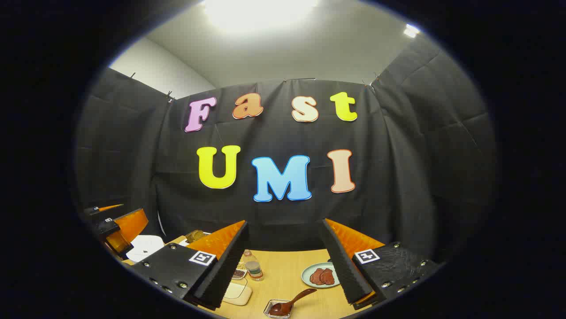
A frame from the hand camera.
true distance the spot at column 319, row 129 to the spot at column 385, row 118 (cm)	50.8
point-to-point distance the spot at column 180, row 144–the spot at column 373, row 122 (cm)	144.3
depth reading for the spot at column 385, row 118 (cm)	78.2
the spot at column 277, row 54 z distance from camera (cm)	172.7
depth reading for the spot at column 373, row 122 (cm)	84.7
